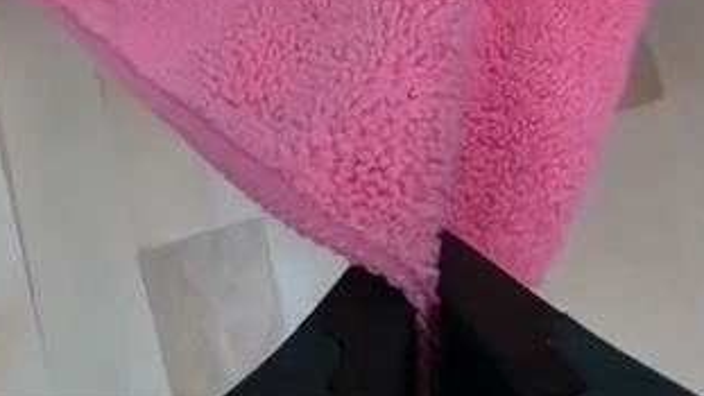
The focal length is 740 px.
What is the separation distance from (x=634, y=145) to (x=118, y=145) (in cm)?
17.0

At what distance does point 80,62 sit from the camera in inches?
10.09

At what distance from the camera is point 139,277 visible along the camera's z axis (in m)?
0.25

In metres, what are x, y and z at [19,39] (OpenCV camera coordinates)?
(-0.122, -0.058, 0.262)

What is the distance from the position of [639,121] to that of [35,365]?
0.22 metres

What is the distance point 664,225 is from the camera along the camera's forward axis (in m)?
0.22

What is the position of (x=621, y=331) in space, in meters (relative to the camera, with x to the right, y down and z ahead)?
(0.079, 0.039, 0.222)

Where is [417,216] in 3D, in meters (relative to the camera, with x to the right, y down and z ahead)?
(0.009, 0.002, 0.107)

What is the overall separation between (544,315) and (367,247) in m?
0.03

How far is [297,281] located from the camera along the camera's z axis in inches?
9.51

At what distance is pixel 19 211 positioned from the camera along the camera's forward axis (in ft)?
0.86

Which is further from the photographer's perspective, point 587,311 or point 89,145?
point 89,145

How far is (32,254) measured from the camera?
0.26 m

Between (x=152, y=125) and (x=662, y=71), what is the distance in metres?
0.17

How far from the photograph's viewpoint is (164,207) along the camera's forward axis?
251 mm

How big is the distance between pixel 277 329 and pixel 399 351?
0.18 metres

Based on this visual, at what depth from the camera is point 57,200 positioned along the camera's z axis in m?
0.26

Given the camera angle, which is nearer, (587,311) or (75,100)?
(587,311)

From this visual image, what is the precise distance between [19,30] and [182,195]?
89mm

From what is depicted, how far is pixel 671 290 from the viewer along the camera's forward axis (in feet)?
0.72
